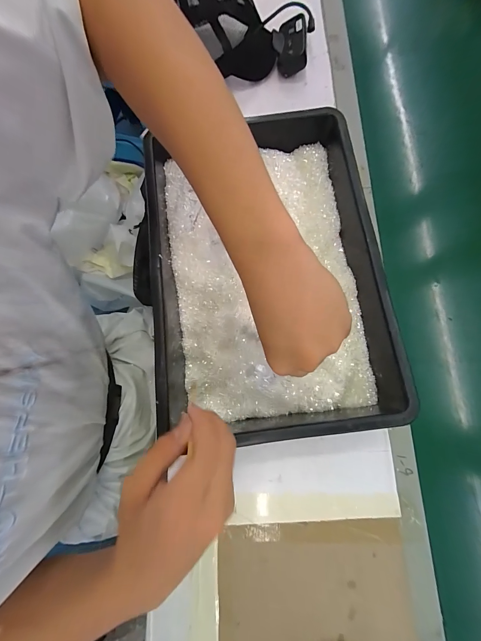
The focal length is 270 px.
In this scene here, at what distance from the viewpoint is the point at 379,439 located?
0.353 metres

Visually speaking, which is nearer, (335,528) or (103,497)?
(335,528)

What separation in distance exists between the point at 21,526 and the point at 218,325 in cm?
25.9

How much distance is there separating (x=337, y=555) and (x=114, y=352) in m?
0.413

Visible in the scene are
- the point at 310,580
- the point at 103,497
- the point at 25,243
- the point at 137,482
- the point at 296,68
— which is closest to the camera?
the point at 137,482

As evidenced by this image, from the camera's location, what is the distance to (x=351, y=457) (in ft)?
1.162

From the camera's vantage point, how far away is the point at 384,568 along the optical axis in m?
0.322

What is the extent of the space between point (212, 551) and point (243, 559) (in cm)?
4.4

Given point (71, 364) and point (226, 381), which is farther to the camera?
point (226, 381)

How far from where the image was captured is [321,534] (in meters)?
0.334

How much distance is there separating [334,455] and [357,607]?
0.532 feet

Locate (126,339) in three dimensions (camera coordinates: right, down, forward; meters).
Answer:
(-0.192, 0.031, 0.459)

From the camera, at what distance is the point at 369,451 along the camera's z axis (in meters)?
0.352

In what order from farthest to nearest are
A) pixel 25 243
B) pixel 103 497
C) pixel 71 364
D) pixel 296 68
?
pixel 296 68 > pixel 103 497 > pixel 71 364 > pixel 25 243

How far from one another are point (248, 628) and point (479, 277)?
35.29 inches

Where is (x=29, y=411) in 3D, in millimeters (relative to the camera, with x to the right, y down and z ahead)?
(-182, 78, 237)

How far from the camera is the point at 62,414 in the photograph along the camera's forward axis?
0.277 meters

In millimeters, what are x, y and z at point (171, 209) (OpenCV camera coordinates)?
(-96, -156, 379)

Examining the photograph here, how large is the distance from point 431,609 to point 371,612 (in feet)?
0.218

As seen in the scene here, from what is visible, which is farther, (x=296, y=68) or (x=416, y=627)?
(x=296, y=68)

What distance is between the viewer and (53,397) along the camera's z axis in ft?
0.870

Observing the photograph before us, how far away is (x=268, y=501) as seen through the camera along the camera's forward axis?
13.64 inches

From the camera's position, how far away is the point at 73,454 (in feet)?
0.962
